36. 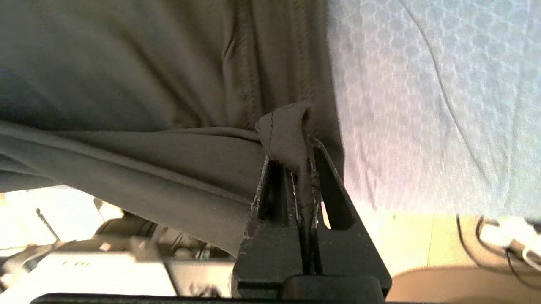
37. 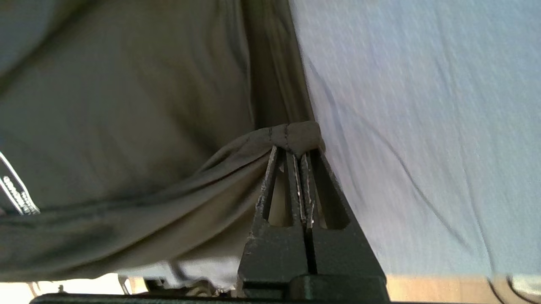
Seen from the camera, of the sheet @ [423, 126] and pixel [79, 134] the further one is pixel [79, 134].
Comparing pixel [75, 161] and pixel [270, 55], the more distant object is pixel [75, 161].
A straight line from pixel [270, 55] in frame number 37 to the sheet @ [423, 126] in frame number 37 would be 11.1 centimeters long.
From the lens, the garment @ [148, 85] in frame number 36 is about 16.0 centimeters away.
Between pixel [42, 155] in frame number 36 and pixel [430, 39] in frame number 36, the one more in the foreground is pixel [430, 39] in frame number 36.
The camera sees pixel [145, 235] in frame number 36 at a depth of 51.0 centimeters.
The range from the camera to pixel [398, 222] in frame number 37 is 20.9 centimeters.
